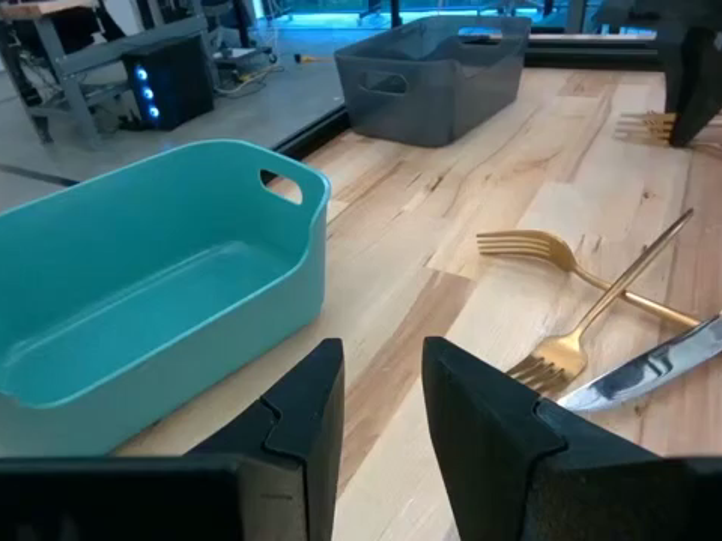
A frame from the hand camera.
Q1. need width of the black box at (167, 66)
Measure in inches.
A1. 19.8 inches.

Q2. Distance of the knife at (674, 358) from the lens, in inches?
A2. 8.7 inches.

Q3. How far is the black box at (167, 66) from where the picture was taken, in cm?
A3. 303.6 centimeters.

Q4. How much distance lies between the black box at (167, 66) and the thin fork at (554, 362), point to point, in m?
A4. 3.316 meters.

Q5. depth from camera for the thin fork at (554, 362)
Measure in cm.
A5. 24.2 centimeters.

